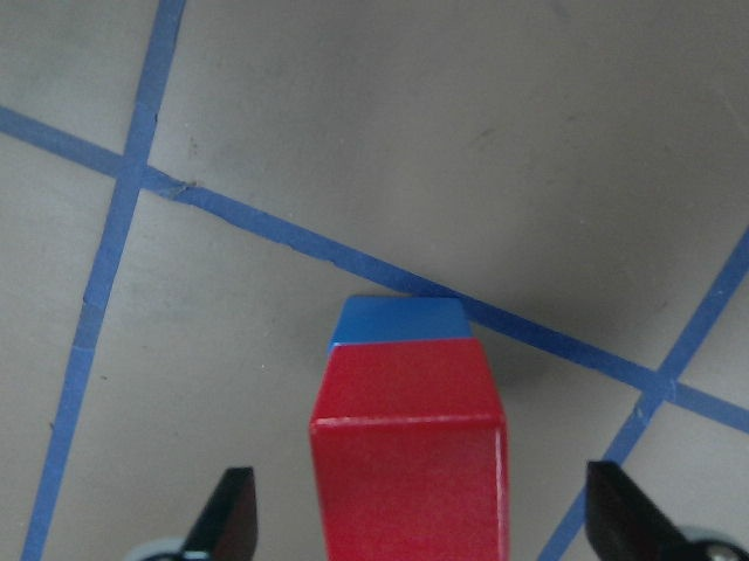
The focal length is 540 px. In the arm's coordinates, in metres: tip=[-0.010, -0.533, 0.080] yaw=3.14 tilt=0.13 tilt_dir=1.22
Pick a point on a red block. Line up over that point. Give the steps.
Red block: at (410, 433)
Spot straight below the gripper: (416, 476)
Gap right in the image ≈ -0.002 m
Gap up in the image ≈ 0.024 m
Image right, in the arm's axes = (cos(yaw), sin(yaw)) = (cos(3.14), sin(3.14)) = (-1.000, 0.002)
Image up, in the arm's axes = (-sin(yaw), cos(yaw)) = (-0.002, -1.000)
Move = gap right × image right + gap up × image up = -0.002 × (-1.000, 0.002) + 0.024 × (-0.002, -1.000) = (0.002, -0.024) m
Goal = tip + move = (-0.010, -0.533) + (0.002, -0.024) = (-0.008, -0.557) m
Length of the move = √(0.002² + (-0.024)²) = 0.024 m
Lined up to begin with (within 0.02 m)? 0.024 ≥ 0.02, so no
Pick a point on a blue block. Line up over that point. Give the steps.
Blue block: at (370, 318)
Spot straight below the gripper: (416, 476)
Gap right in the image ≈ -0.016 m
Gap up in the image ≈ 0.033 m
Image right, in the arm's axes = (cos(yaw), sin(yaw)) = (cos(3.14), sin(3.14)) = (-1.000, 0.002)
Image up, in the arm's axes = (-sin(yaw), cos(yaw)) = (-0.002, -1.000)
Move = gap right × image right + gap up × image up = -0.016 × (-1.000, 0.002) + 0.033 × (-0.002, -1.000) = (0.016, -0.033) m
Goal = tip + move = (-0.010, -0.533) + (0.016, -0.033) = (0.006, -0.566) m
Length of the move = √(0.016² + (-0.033)²) = 0.037 m
Lined up to begin with (within 0.02 m)? 0.037 ≥ 0.02, so no
